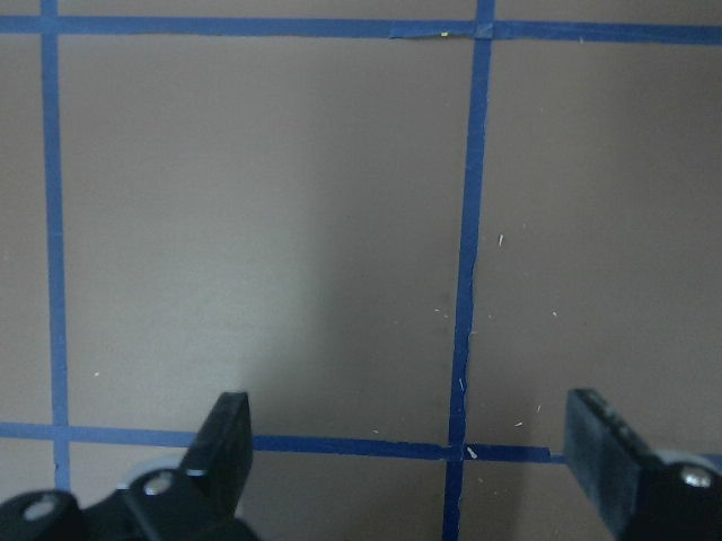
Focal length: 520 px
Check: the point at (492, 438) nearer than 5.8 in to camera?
No
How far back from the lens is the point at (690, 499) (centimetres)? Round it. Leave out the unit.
9
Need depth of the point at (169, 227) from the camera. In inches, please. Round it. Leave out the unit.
11
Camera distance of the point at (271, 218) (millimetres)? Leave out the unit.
281
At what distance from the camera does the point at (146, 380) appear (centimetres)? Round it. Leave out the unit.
29
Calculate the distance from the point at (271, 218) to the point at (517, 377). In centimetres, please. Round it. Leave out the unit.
16
